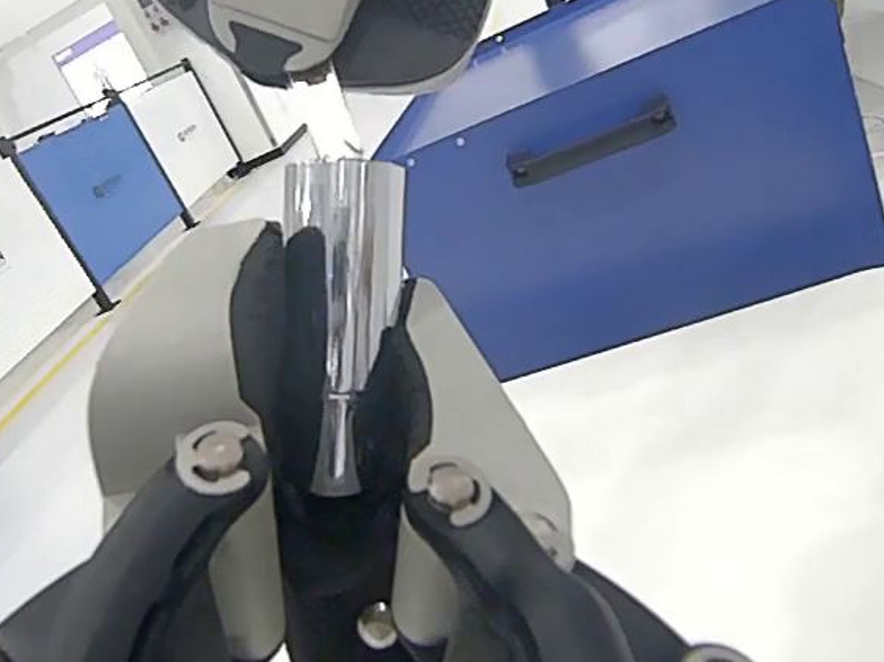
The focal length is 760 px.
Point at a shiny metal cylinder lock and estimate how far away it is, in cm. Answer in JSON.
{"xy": [349, 228], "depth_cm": 11.6}
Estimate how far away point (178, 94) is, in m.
6.18
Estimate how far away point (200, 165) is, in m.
6.24
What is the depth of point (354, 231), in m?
0.12
